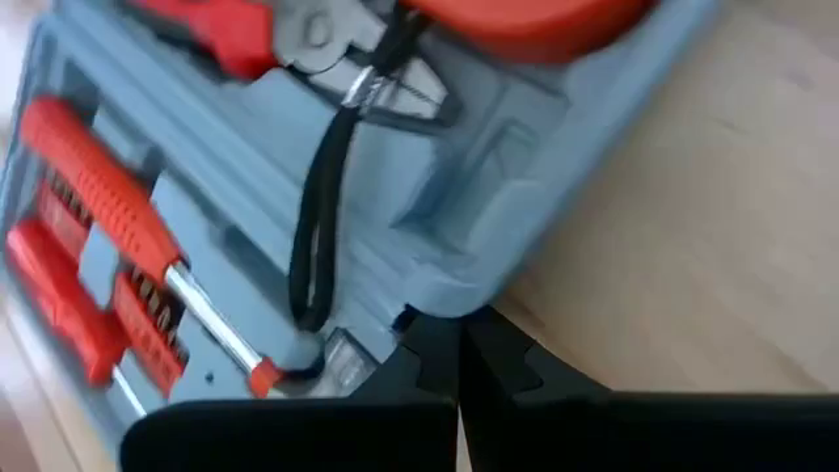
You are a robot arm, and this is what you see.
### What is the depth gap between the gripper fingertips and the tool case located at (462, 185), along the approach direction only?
Estimated 7 mm.

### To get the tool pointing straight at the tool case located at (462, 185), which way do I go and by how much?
I'd say 0 mm right and 31 mm up.

